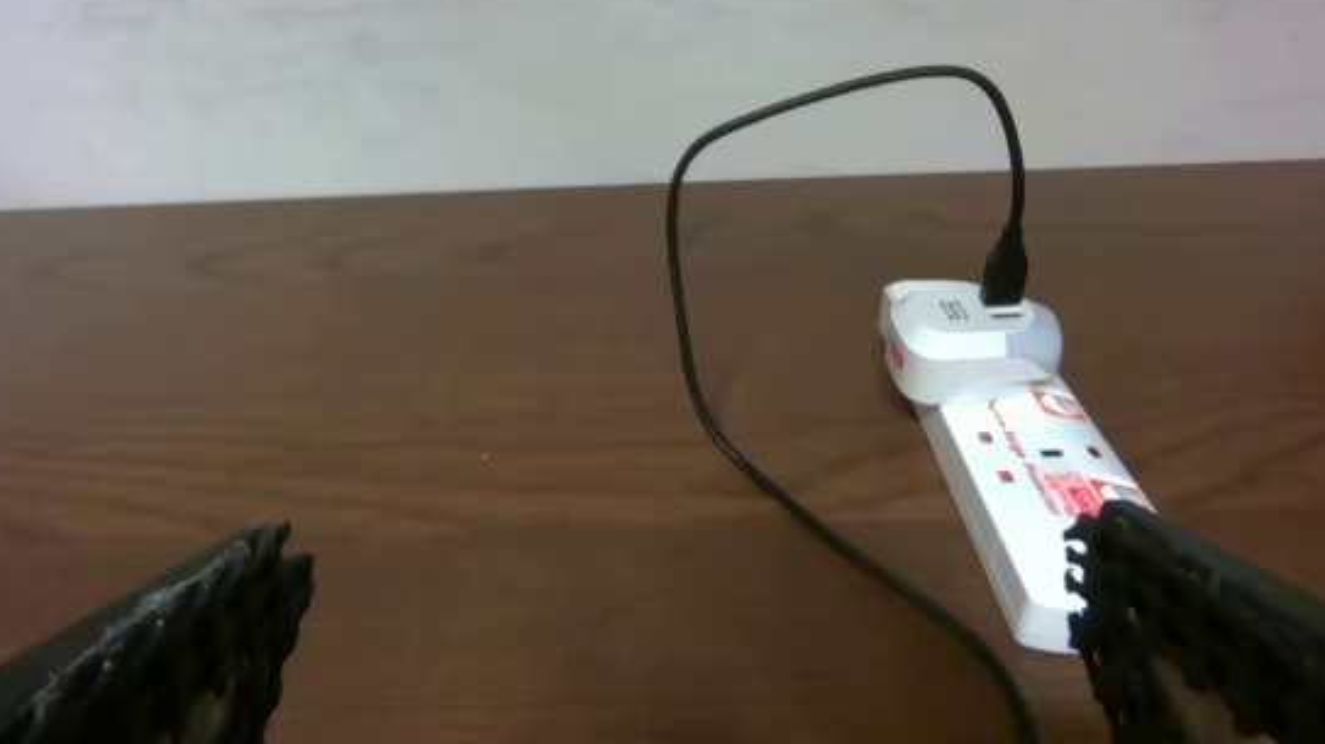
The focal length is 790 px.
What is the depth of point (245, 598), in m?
0.085
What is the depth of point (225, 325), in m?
0.468
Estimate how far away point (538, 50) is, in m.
0.564
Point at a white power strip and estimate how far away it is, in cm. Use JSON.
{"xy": [1028, 462], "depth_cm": 29.7}
